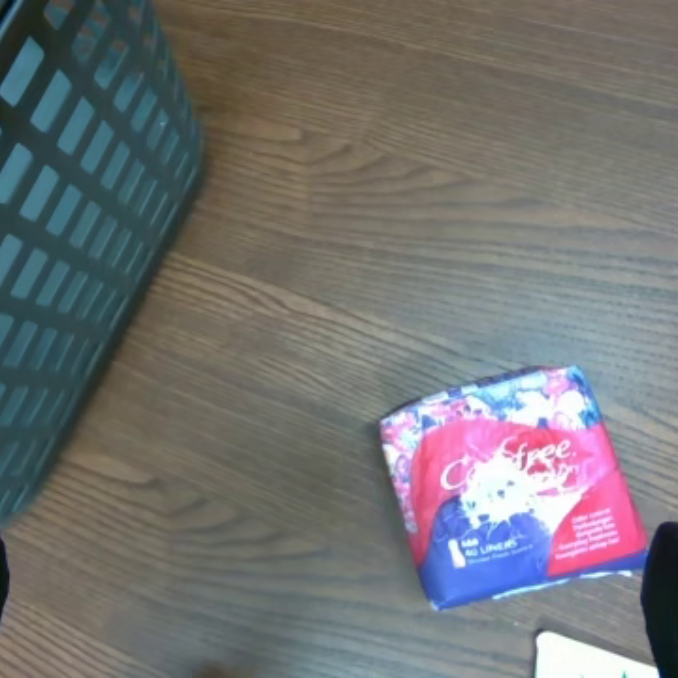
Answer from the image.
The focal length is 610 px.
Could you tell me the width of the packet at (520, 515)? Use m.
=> 0.127m wide.
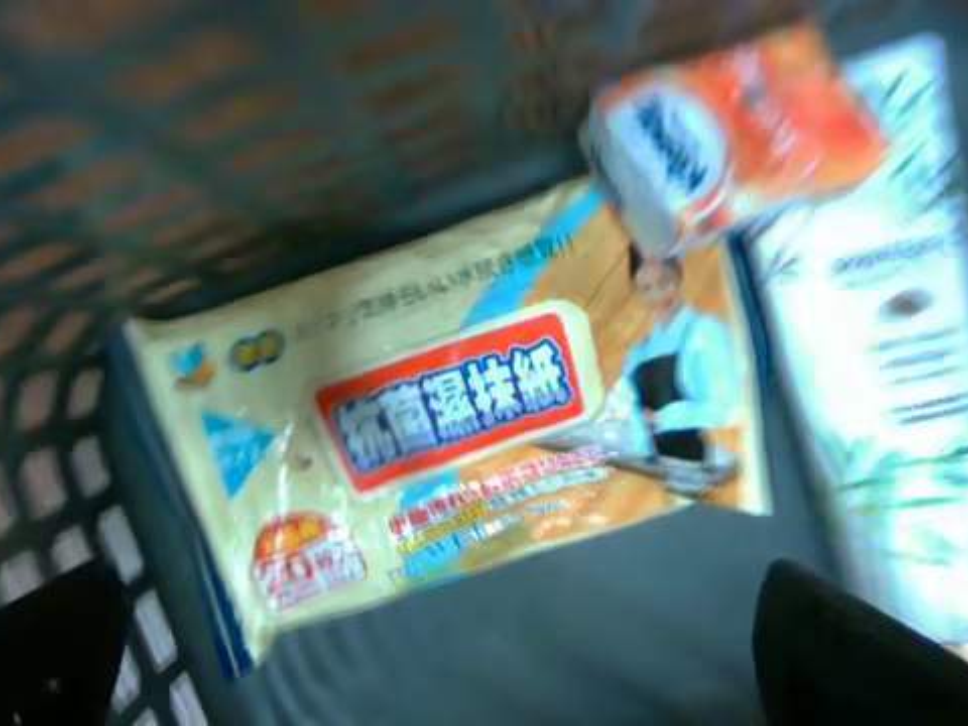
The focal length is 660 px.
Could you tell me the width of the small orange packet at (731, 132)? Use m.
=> 0.050m wide.
